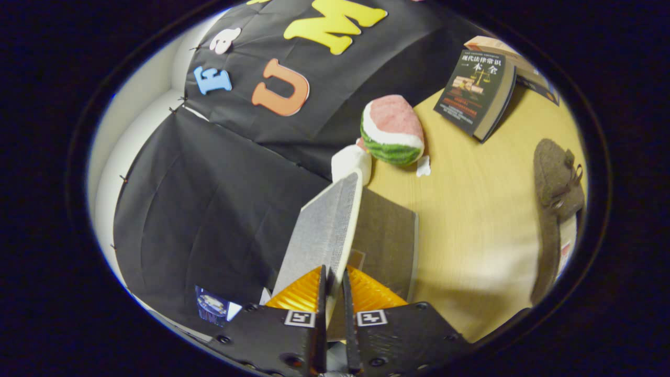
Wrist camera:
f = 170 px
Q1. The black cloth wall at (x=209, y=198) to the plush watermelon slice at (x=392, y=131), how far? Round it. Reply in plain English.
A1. Straight-line distance, the black cloth wall at (x=209, y=198) to the plush watermelon slice at (x=392, y=131): 105 cm.

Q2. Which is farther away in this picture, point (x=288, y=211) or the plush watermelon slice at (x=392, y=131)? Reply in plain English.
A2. Of point (x=288, y=211) and the plush watermelon slice at (x=392, y=131), the more distant from the viewpoint is point (x=288, y=211).

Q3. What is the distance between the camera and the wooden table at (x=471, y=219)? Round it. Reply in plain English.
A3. In this image, the depth of the wooden table at (x=471, y=219) is roughly 20 cm.

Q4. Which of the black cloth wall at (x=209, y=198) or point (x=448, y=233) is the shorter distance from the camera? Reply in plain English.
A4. Comparing the black cloth wall at (x=209, y=198) with point (x=448, y=233), the nearer to the camera is point (x=448, y=233).

